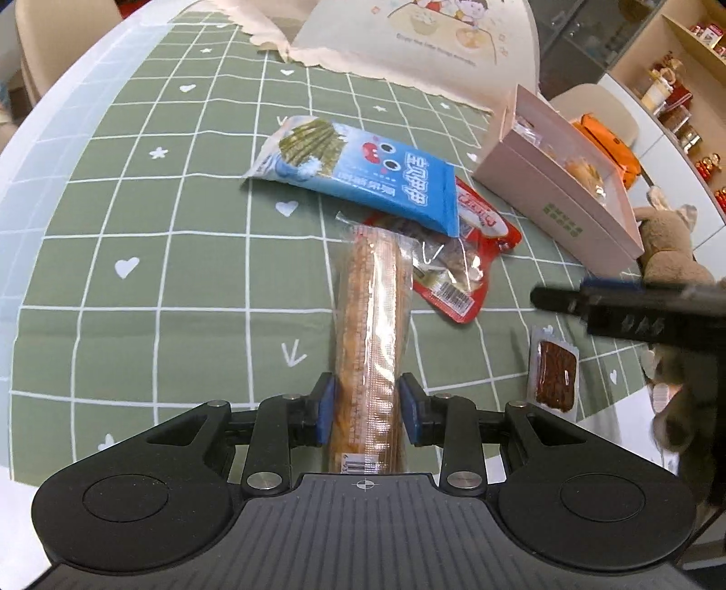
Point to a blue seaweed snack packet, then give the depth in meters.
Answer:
(363,177), 0.217 meters

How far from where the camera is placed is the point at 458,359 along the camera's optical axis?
0.21 meters

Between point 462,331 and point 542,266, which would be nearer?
point 462,331

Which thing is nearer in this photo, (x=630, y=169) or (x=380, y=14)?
(x=380, y=14)

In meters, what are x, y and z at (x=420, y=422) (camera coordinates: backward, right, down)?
(-0.100, 0.017, 0.037)

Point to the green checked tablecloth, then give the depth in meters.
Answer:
(181,272), 0.169 meters

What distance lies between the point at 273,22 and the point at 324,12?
11.0 centimetres

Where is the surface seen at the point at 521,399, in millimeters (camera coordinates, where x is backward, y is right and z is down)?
(-211, 107, 68)

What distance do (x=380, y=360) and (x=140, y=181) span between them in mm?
195

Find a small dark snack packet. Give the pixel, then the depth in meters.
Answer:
(554, 374), 0.229 meters

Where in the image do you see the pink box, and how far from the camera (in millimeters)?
(557, 199), 281 millimeters

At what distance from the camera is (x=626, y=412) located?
0.25m

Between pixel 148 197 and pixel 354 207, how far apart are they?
143 millimetres

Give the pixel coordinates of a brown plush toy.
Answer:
(671, 245)

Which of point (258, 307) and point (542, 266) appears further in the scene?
point (542, 266)

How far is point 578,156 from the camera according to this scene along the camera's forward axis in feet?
1.26

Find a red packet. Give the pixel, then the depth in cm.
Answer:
[480, 226], 24.4 cm

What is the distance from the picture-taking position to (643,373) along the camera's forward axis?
0.29 m

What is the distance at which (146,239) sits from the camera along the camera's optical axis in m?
0.17

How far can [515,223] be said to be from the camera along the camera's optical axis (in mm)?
300

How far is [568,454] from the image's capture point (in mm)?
62

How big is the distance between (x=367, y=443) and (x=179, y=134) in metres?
0.25

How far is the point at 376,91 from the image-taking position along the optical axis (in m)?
0.33
